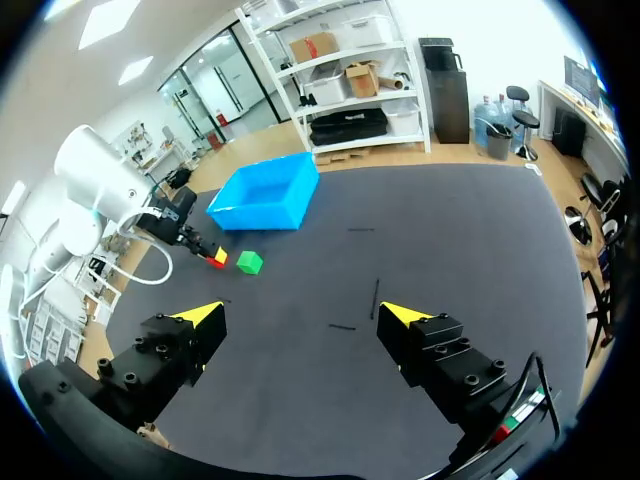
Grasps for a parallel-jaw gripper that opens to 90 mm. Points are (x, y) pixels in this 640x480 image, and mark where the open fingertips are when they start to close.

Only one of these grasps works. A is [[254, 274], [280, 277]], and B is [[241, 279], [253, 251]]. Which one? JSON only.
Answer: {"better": "B", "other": "finger_hits_object"}

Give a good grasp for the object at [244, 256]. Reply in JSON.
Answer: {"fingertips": [[249, 280], [258, 251]]}

